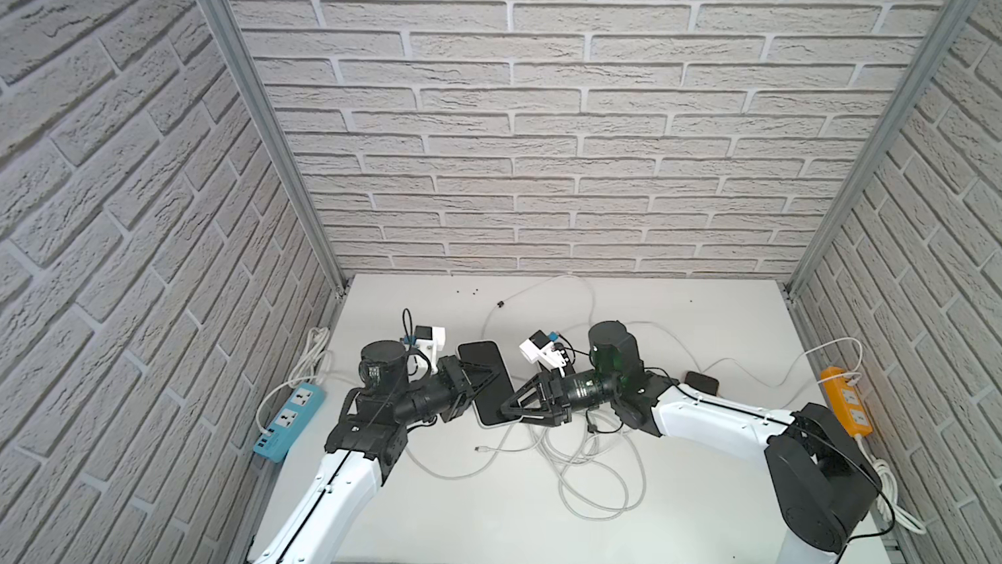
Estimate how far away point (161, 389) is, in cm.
68.1
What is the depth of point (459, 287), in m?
1.22
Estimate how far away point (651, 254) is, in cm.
119.4
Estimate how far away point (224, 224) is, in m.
0.82
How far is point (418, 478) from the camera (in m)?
0.91
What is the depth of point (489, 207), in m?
1.08
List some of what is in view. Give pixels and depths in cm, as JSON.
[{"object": "bundled white power cord", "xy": [311, 365], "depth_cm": 108.7}]
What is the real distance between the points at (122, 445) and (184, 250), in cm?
28.9
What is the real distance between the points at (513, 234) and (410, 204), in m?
0.24
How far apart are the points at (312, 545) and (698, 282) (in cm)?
106.2
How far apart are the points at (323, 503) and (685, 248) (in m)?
0.97
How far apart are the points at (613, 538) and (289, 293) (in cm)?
83.1
